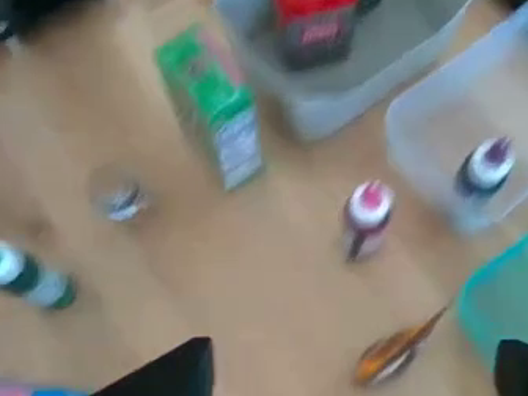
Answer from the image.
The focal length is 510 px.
Q1. To land on the red-capped bottle at (365, 219), should the orange taco-mix packet at (396, 352) move up or down on screen?
A1. up

Q2. Is the gripper on the left-hand side of the red-capped bottle at (365, 219)? Return a boolean.
A2. true

Q3. jaws right of the orange taco-mix packet at (396, 352)? Return a boolean.
A3. false

